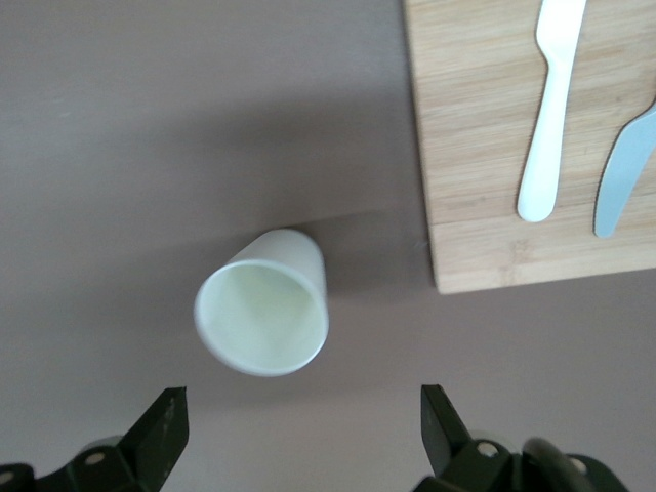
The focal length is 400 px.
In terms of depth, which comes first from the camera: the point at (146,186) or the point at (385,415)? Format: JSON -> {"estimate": "point at (146,186)"}
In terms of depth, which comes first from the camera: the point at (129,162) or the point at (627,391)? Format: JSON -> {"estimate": "point at (129,162)"}
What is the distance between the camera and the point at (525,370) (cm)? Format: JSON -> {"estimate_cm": 32.5}
